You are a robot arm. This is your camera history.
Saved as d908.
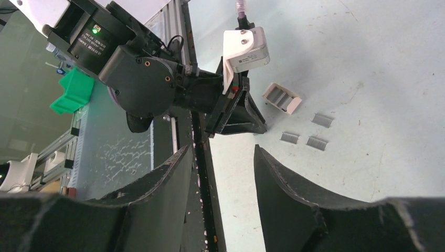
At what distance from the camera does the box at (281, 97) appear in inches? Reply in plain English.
It's roughly 14.8 inches from the lens.
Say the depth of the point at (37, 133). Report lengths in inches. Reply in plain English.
It's 60.8 inches away.
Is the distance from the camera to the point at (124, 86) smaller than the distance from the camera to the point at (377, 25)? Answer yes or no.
yes
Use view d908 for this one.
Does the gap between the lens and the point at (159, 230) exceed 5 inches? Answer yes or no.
no
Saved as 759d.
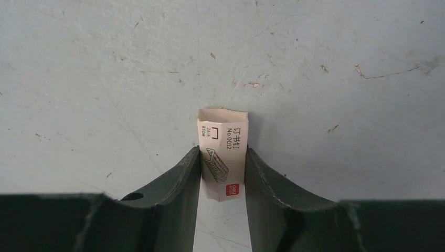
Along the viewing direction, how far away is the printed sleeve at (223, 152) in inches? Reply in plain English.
Its depth is about 5.1 inches.
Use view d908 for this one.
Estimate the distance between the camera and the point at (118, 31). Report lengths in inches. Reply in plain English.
About 9.3 inches from the camera.
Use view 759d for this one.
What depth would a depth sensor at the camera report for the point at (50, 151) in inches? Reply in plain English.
Depth: 6.8 inches.
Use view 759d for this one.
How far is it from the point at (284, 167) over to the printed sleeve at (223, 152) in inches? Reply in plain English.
About 1.9 inches, straight-line.
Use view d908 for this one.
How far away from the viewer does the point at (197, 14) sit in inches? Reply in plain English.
24.6 inches or so.
